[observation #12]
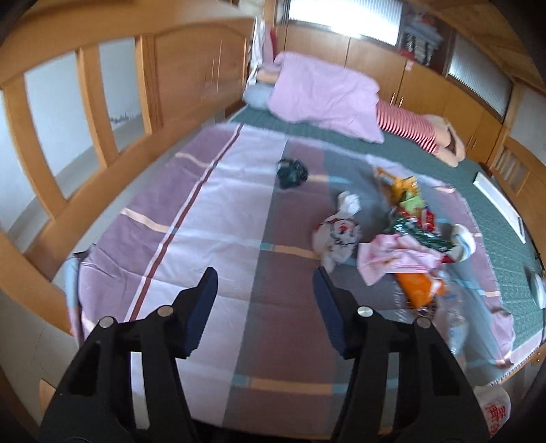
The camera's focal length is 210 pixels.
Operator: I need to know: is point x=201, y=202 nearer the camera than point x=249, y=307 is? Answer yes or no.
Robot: No.
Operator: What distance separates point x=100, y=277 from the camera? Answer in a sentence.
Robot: It's 22.8 centimeters away.
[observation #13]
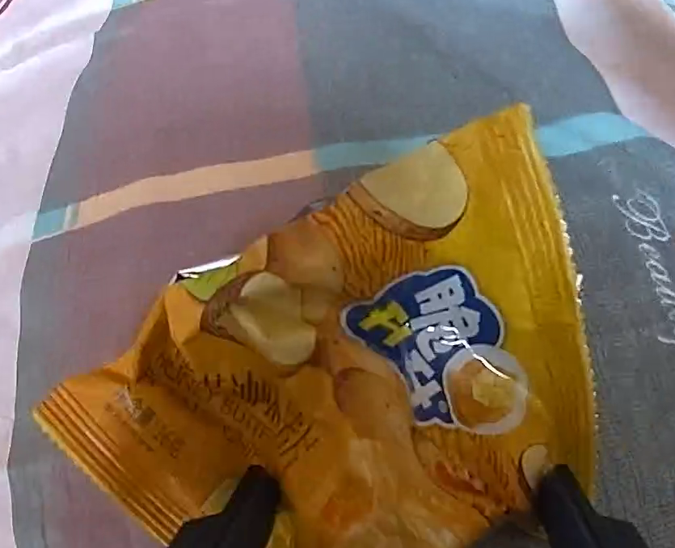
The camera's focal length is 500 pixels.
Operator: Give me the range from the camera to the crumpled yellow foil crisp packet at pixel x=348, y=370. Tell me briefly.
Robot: 10.5 centimeters, roughly.
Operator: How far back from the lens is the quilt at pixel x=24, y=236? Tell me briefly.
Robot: Roughly 17.5 centimeters.
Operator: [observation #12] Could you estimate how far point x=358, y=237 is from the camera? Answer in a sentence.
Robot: Point x=358, y=237 sits about 30.6 centimeters away.
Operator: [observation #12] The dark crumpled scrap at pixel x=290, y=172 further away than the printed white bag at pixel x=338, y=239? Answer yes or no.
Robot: Yes.
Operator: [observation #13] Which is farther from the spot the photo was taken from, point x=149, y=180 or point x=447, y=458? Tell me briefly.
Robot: Point x=149, y=180, I'd say.
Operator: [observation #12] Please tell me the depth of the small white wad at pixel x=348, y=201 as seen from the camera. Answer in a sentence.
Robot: The depth is 37.3 centimeters.
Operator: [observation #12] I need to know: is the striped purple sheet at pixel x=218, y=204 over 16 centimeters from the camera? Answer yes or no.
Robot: Yes.
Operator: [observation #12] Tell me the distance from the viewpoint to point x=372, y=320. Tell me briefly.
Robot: 6.6 centimeters.
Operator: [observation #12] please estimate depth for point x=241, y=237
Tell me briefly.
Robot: Looks like 33.6 centimeters.
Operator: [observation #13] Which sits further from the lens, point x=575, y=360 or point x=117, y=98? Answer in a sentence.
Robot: Point x=117, y=98, it's more distant.
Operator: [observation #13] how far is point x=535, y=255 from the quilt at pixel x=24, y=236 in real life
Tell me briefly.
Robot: Just about 18.7 centimeters.
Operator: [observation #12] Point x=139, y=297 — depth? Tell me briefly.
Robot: 24.1 centimeters from the camera.
